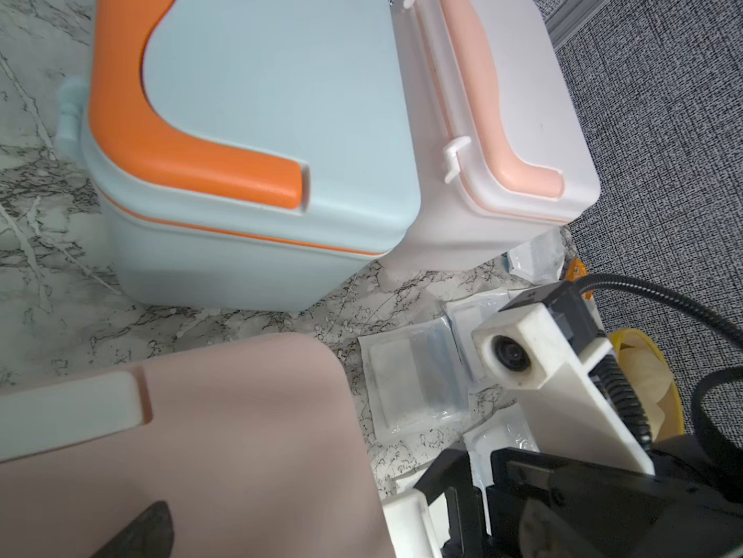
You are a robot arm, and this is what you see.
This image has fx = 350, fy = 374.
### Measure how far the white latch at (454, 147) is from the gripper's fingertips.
roughly 23.9 centimeters

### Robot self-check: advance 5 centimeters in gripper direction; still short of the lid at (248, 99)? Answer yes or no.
yes

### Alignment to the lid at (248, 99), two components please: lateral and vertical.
3.6 centimeters left and 9.9 centimeters up

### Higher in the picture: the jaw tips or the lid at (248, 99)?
the lid at (248, 99)

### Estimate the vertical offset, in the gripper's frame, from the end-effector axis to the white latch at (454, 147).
7.8 centimeters up

